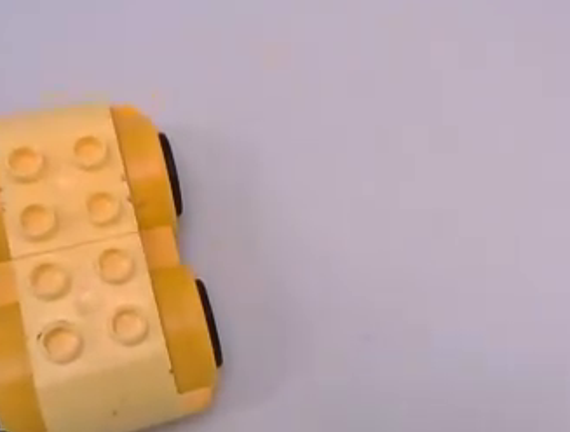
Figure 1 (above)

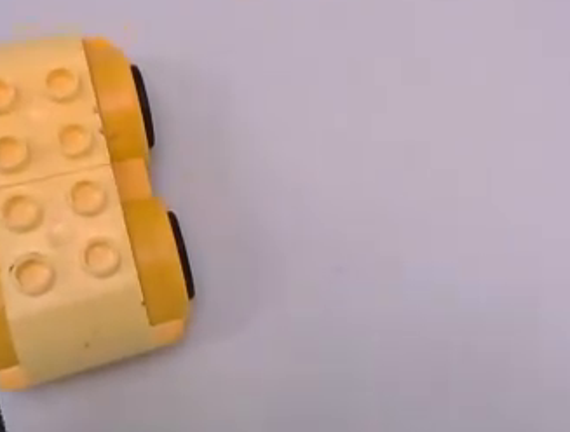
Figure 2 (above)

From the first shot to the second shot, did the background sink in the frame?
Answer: No
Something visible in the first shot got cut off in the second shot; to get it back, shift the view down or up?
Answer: Up
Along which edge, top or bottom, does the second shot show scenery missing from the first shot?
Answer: Bottom
